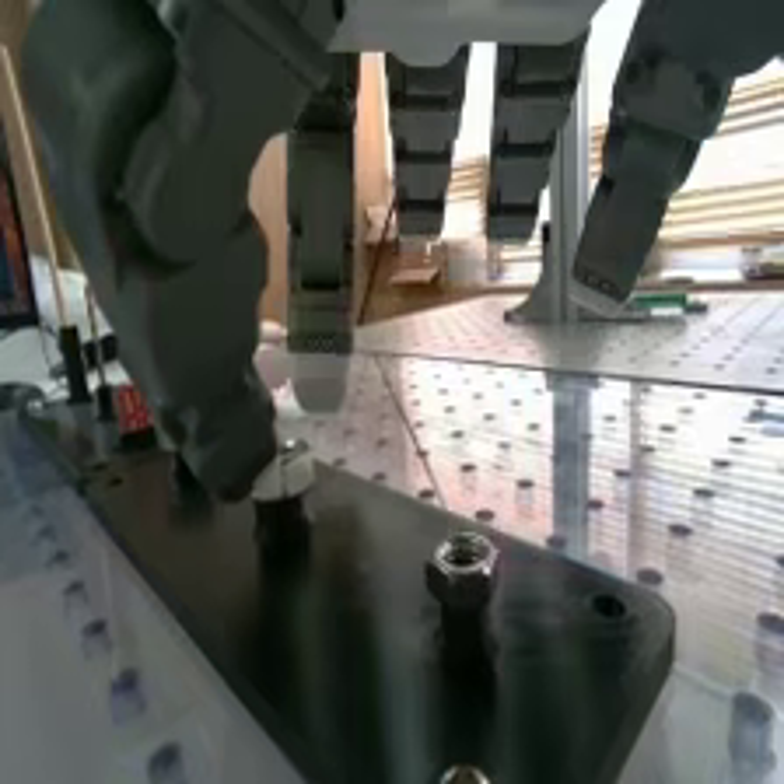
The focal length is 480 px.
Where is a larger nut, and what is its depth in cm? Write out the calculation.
Position in the image: (463, 568)
Edges: (428, 572), (495, 572)
Apparent span = 495 − 428 = 67 px
Actual span ≈ 1.2 cm
Depth = focal length × actual span / apparent span = 480 × 1.2 / 67 = 8.6 cm
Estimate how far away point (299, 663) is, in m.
0.095
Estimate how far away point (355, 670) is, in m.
0.092
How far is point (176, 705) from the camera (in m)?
0.097
